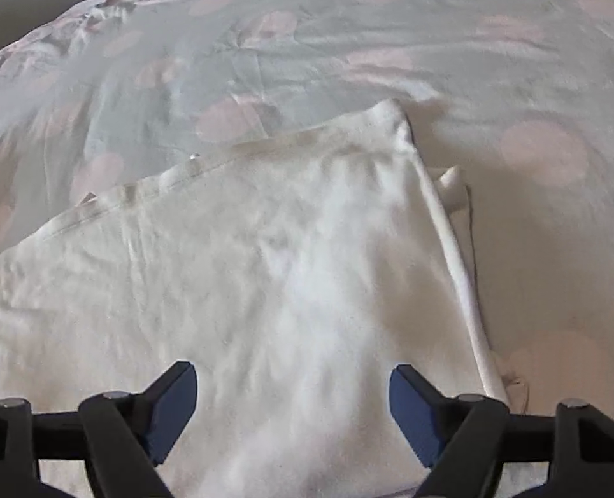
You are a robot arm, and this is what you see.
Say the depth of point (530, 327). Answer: 26.1 cm
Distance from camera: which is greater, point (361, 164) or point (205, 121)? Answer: point (205, 121)
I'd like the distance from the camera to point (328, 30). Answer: 50.8 cm
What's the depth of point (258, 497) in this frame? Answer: 22.8 cm
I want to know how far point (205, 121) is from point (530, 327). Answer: 35.3 cm
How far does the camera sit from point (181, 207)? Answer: 37.7 cm
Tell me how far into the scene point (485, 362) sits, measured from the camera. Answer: 22.7 cm
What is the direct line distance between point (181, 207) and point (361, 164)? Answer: 14.7 cm
